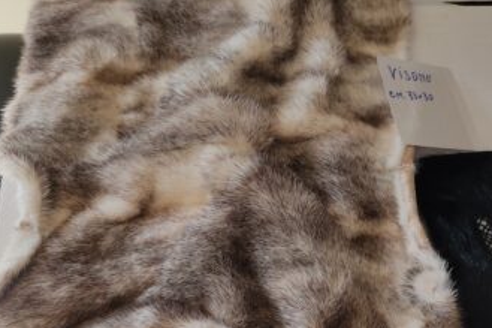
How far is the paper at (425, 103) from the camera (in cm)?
40.3
